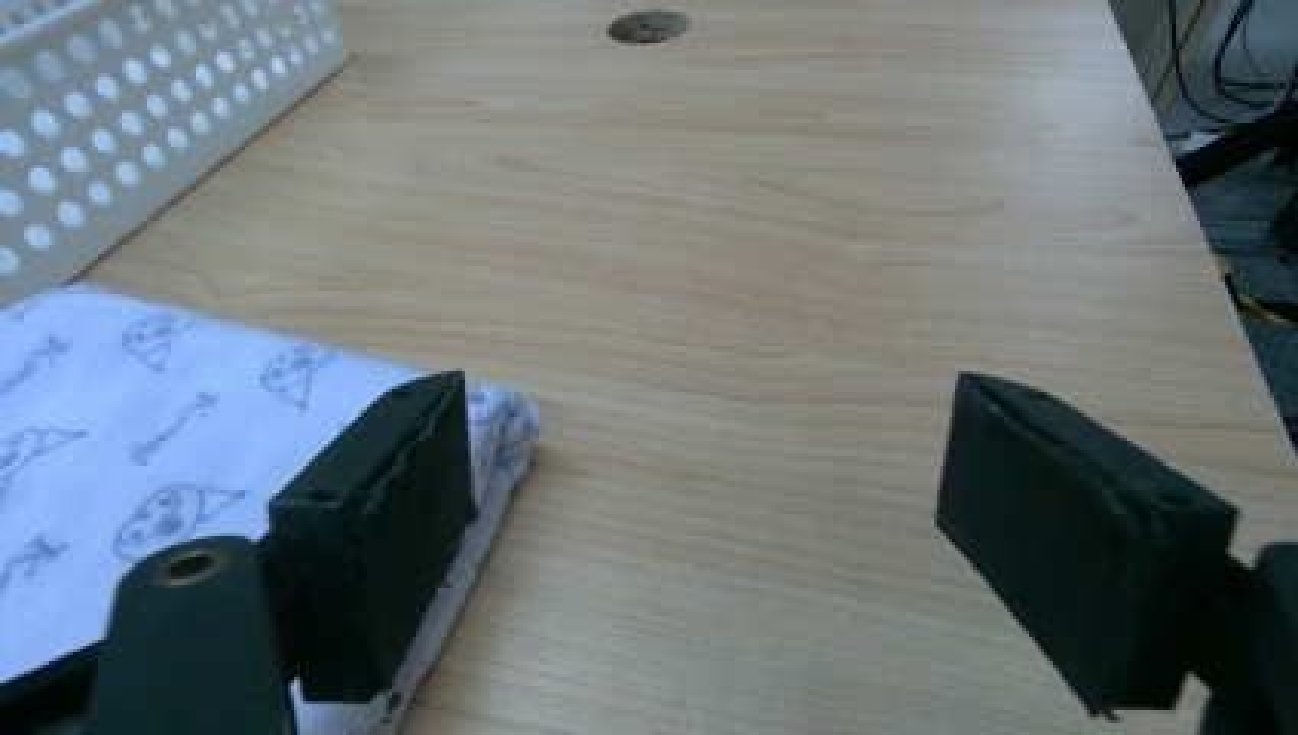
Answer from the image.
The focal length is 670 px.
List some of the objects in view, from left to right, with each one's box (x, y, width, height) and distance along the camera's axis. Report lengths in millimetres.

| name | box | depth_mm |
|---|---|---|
| white perforated plastic basket | [0, 0, 346, 309] | 271 |
| white printed cloth | [0, 285, 542, 447] | 182 |

